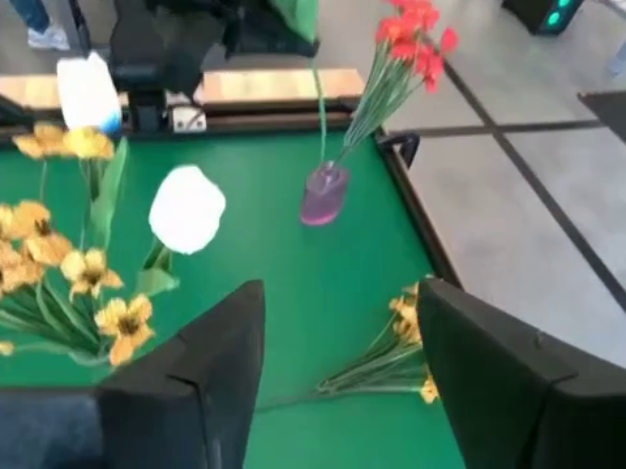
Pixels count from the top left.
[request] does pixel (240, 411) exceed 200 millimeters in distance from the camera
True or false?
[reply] false
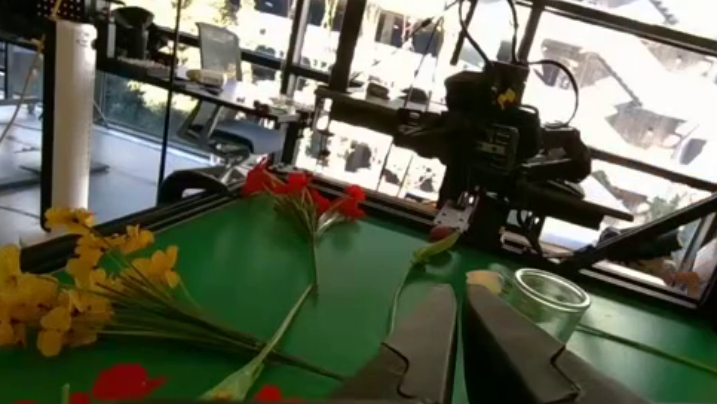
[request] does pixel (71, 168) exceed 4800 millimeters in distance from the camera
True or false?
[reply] false
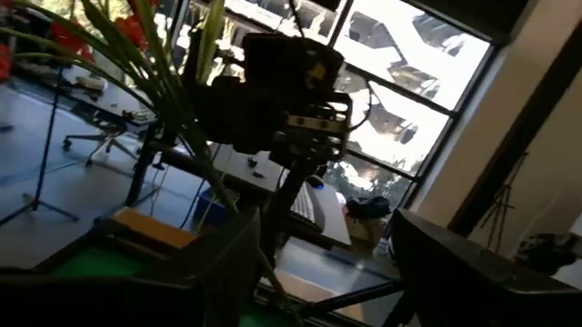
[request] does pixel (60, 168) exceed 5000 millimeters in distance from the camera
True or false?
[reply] false
